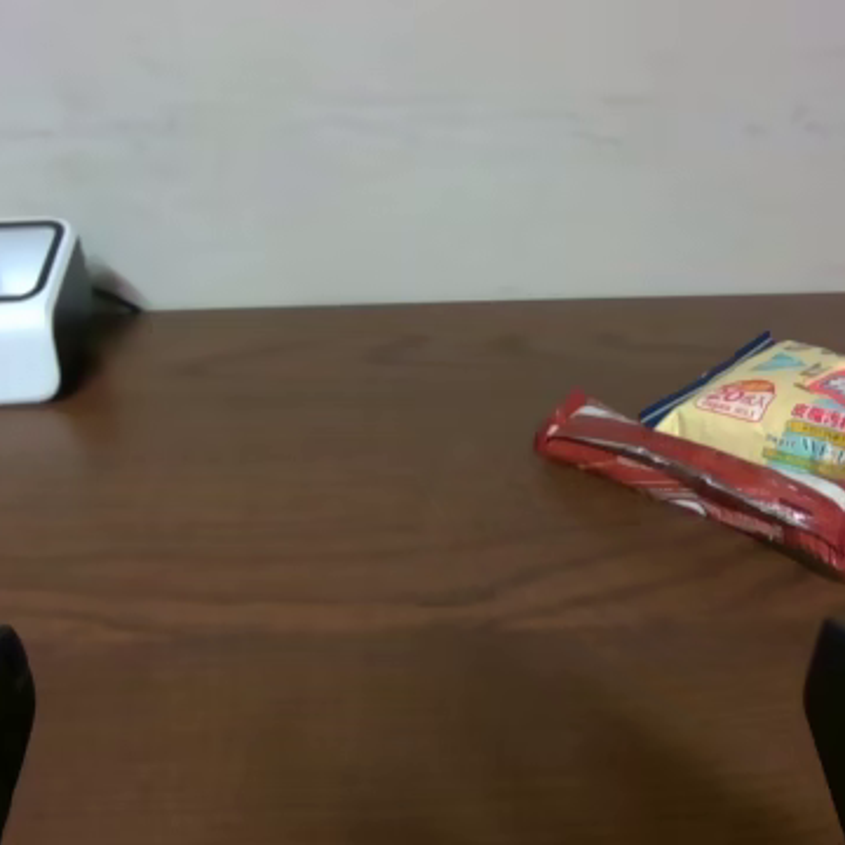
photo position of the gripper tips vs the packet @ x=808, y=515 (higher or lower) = lower
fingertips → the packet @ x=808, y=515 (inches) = 12
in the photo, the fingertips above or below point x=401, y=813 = above
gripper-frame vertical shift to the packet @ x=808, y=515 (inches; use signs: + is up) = -4
